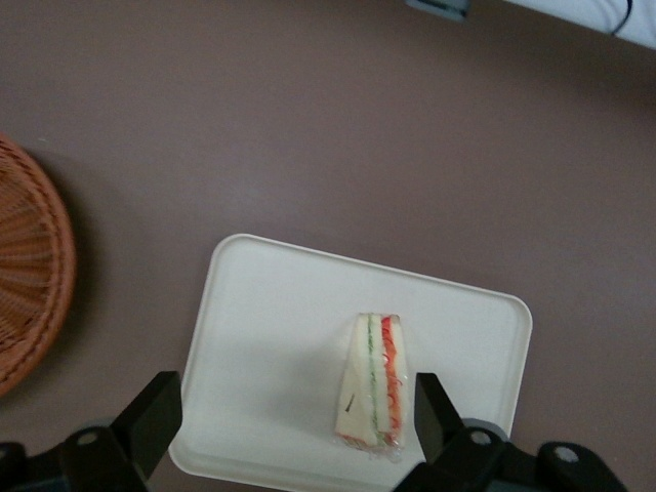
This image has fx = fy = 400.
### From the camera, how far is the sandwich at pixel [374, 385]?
0.392 meters.

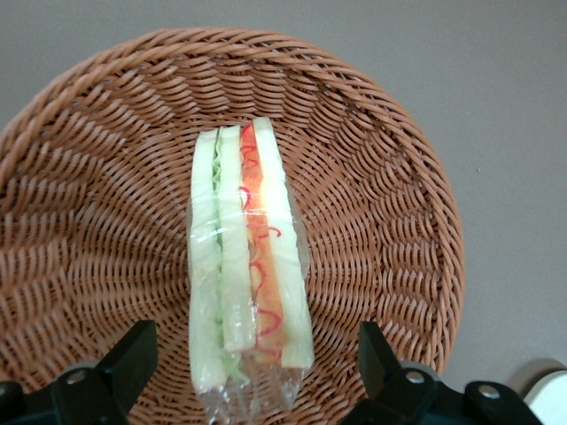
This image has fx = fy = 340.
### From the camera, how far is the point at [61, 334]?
0.226 meters.

